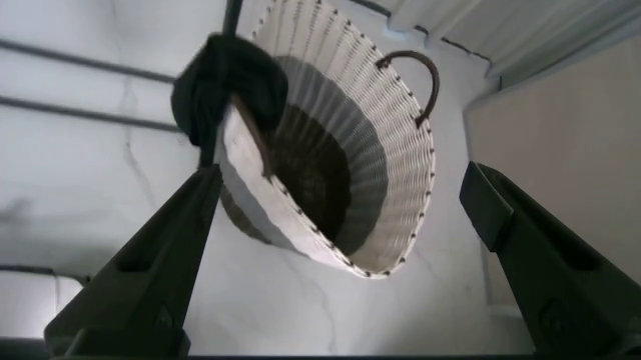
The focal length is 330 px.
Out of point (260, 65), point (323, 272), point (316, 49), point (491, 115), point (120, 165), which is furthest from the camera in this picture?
point (491, 115)

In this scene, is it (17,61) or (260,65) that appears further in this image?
(17,61)

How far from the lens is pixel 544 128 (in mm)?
1070

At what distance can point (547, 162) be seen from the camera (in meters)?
1.048

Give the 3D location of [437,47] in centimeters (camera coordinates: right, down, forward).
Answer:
(51.8, -57.9, 141.0)

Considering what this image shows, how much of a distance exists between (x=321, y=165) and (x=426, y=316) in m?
0.592

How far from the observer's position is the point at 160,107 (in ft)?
2.848

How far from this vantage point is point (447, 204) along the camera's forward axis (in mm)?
1189

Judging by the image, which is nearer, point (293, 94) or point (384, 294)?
point (293, 94)

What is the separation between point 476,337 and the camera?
108.4cm

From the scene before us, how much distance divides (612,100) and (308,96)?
34.28 inches

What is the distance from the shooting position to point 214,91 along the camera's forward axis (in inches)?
17.86

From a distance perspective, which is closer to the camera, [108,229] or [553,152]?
[108,229]

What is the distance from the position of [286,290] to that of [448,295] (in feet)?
1.865

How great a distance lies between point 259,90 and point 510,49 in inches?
55.24

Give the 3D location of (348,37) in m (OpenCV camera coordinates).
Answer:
(0.057, -0.276, 0.627)

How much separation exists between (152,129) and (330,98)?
47.1 centimetres

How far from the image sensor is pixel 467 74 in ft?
4.736

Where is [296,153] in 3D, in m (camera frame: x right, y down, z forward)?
(-0.061, -0.076, 0.929)

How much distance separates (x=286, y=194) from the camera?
47.1cm

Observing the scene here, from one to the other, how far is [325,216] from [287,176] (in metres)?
0.157

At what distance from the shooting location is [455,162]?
127.6 centimetres

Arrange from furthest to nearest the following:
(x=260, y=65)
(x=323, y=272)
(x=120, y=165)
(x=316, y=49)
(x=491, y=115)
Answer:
(x=491, y=115) > (x=323, y=272) > (x=120, y=165) > (x=316, y=49) > (x=260, y=65)
